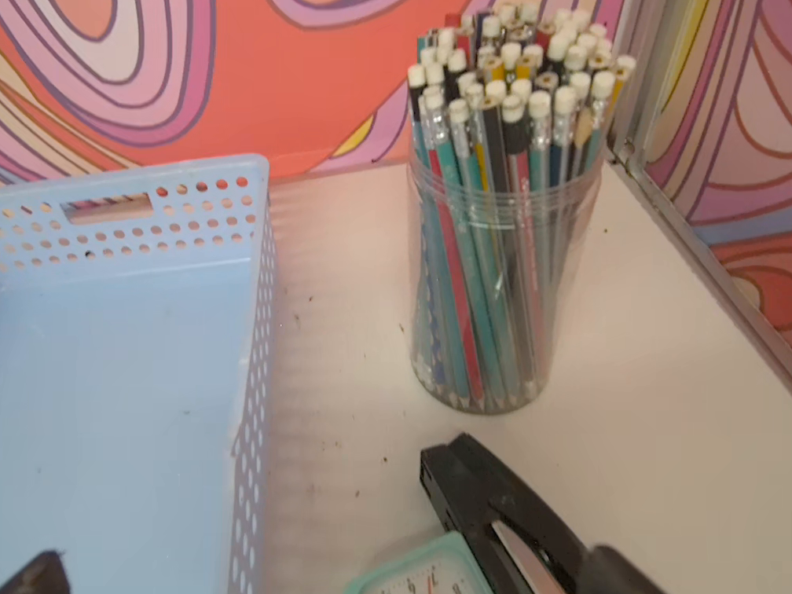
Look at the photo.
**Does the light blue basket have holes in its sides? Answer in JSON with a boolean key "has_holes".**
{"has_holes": true}

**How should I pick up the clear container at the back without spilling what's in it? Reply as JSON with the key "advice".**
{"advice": "Grip the container gently around its sides and keep it upright while lifting, since it is open at the top and packed full."}

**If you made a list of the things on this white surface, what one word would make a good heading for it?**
Stationery

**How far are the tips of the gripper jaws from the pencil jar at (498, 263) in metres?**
0.168 meters.

